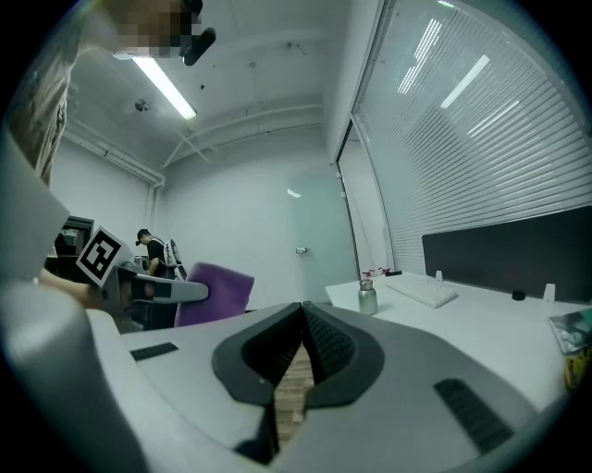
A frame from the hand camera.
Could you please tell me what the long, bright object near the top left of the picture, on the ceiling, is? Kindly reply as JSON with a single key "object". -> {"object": "ceiling light"}
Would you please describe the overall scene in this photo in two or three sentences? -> This is a wide, fisheye view of an indoor room with pale walls, seen past a grey and black gripper in the foreground. On the right, a white desk with a dark divider panel stands beside a glass partition with blinds, and a small metallic bottle sits on the desk. On the left, one person is close to the camera with their face blurred, while another person in a dark cap is farther back, near a purple panel and a black-and-white square marker.
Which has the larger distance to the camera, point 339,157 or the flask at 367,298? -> point 339,157
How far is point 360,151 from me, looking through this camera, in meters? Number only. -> 2.49
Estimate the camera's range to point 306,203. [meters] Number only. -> 2.25
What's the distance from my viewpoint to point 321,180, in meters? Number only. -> 2.24
